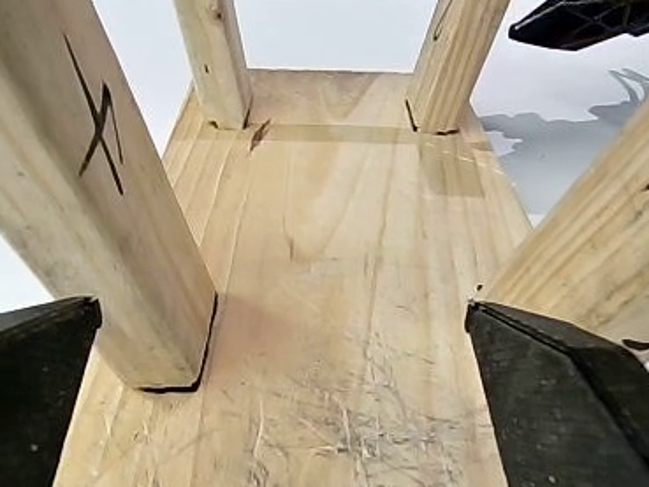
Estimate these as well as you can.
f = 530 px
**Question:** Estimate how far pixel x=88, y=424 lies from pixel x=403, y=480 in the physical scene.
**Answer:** 7.5 cm

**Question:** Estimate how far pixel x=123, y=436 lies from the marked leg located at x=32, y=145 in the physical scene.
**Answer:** 7.7 cm

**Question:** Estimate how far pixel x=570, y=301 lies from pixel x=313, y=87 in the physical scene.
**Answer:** 19.5 cm

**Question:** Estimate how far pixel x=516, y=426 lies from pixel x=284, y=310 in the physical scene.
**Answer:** 8.7 cm

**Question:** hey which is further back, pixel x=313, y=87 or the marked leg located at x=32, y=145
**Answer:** pixel x=313, y=87

